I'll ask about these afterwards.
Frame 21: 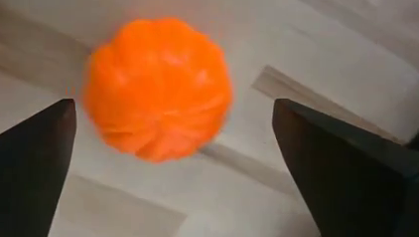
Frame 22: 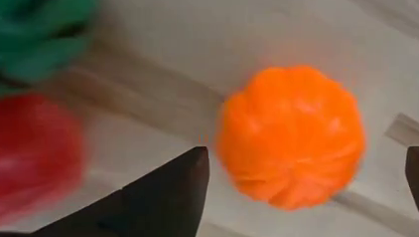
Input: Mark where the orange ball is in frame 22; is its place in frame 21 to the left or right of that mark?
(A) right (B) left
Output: (B) left
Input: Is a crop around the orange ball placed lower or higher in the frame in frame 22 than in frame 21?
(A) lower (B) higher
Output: (A) lower
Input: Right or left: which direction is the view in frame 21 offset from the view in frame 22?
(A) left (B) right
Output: (B) right
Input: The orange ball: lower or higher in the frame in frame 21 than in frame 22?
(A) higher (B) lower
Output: (A) higher
